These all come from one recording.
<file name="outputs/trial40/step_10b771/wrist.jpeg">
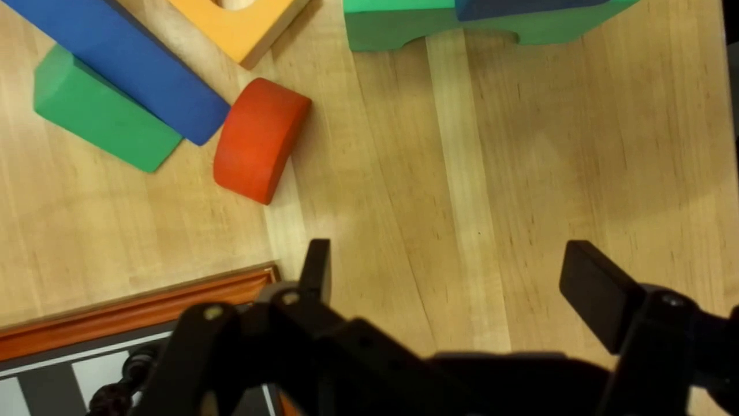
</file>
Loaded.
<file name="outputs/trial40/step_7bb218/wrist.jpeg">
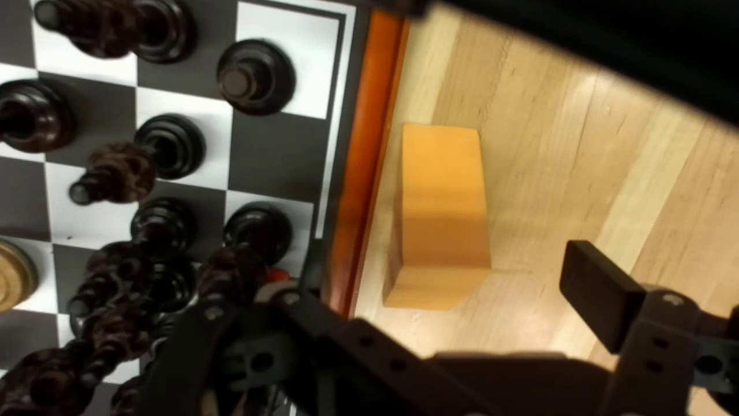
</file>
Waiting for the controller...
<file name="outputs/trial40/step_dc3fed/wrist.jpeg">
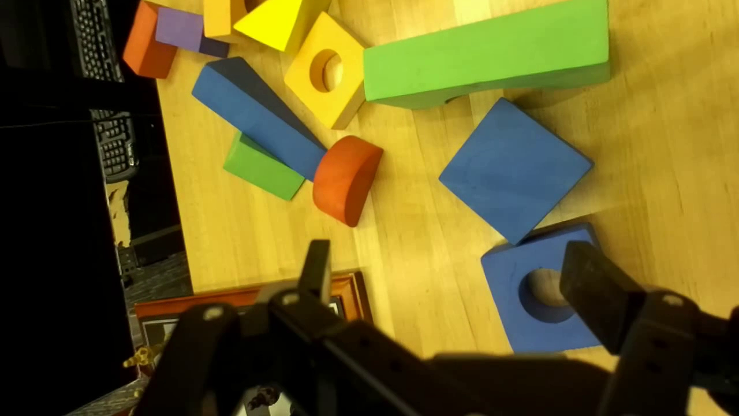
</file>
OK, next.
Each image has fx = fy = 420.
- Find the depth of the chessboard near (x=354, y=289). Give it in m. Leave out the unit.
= 0.400
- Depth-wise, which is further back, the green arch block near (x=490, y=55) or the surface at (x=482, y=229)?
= surface at (x=482, y=229)
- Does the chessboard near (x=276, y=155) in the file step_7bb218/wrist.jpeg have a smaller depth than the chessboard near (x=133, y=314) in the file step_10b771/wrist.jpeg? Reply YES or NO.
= YES
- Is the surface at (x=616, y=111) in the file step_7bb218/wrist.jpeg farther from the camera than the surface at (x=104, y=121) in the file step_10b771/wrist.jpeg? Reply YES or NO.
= NO
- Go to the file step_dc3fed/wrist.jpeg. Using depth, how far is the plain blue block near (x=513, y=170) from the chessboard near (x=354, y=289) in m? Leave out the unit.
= 0.186
